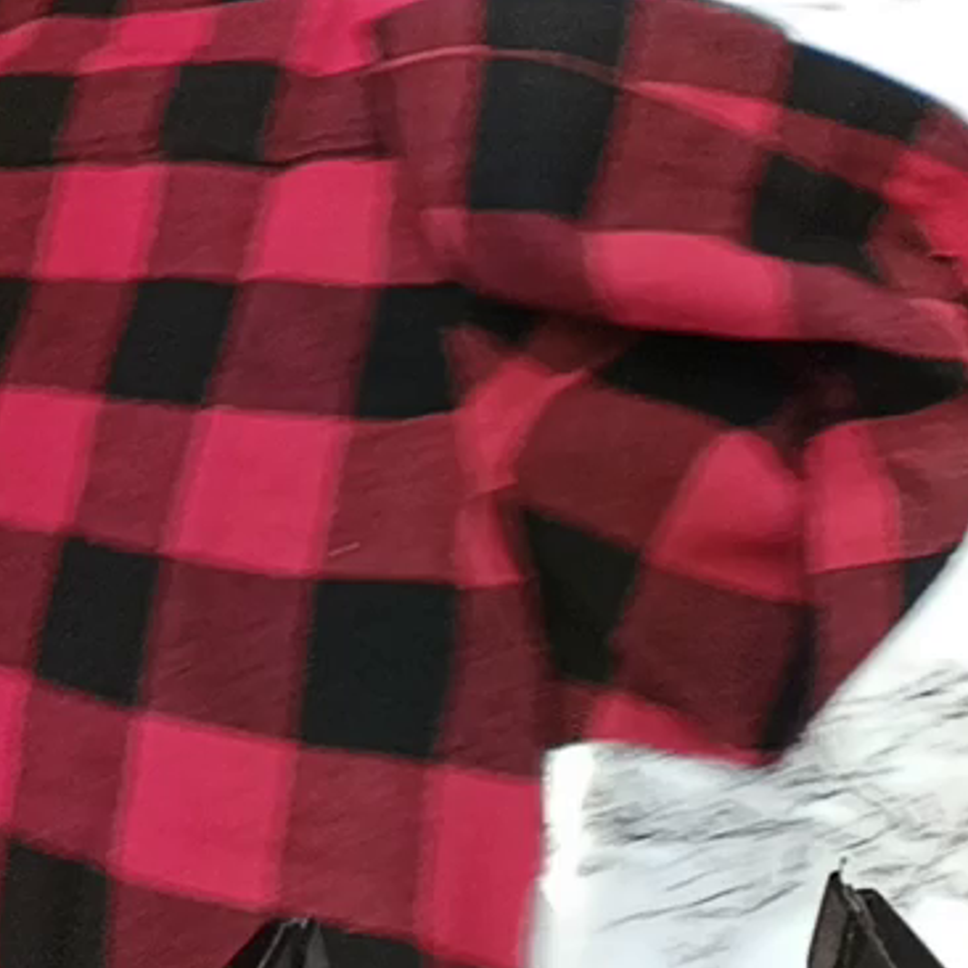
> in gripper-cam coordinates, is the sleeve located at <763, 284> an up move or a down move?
up
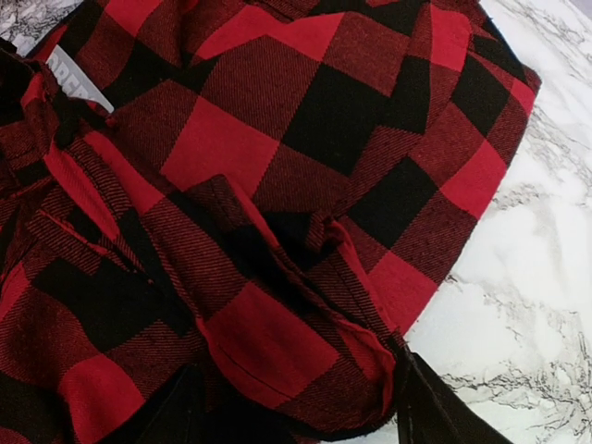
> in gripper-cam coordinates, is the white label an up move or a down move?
up
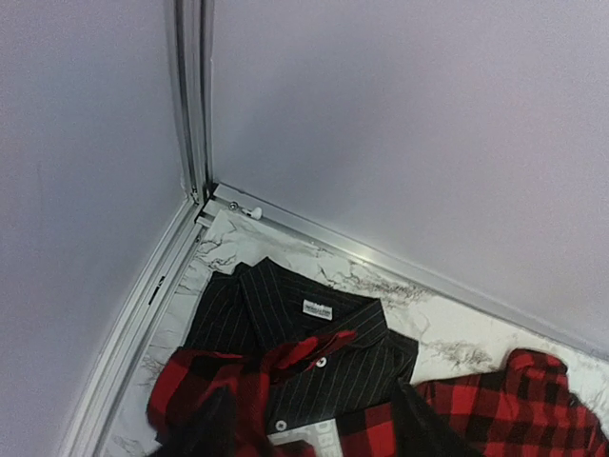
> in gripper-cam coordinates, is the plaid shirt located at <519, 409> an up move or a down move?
down
